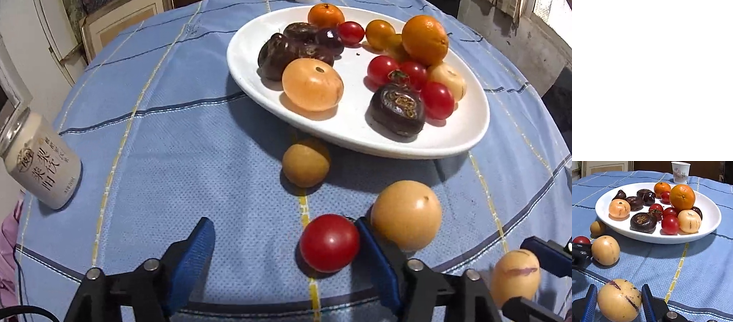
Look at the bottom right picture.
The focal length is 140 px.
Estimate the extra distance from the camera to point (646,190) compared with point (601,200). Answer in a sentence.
The front-to-back separation from point (601,200) back to point (646,190) is 59 millimetres.
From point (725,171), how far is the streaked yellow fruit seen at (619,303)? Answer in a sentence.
Measured point to point, point (725,171) and the streaked yellow fruit seen at (619,303) are 1335 millimetres apart.
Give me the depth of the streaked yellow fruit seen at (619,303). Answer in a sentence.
The streaked yellow fruit seen at (619,303) is at a depth of 101 millimetres.
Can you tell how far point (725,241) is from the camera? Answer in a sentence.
The distance between the lens and point (725,241) is 243 millimetres.
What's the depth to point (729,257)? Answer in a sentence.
As far as I can tell, point (729,257) is 210 millimetres from the camera.
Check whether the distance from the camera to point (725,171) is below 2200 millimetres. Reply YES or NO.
YES
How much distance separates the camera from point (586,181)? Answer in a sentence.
From the lens, point (586,181) is about 539 millimetres away.
